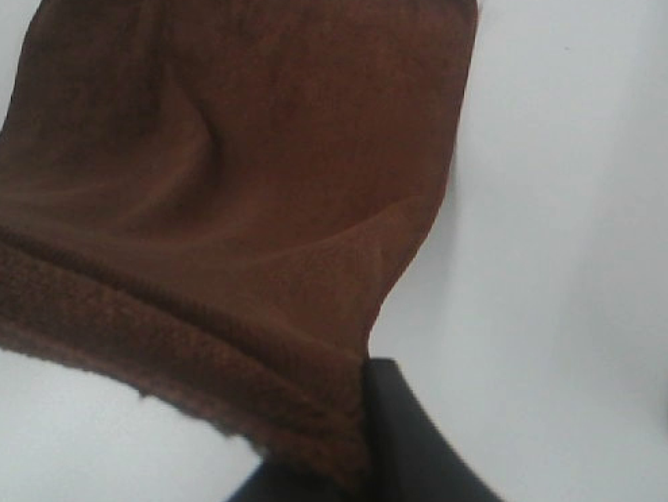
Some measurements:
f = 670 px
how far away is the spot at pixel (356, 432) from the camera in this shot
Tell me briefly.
About 10.0 cm.
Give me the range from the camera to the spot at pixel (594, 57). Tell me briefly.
Somewhere near 51.7 cm.
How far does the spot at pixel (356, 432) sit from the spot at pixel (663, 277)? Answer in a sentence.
They're about 45.2 cm apart.
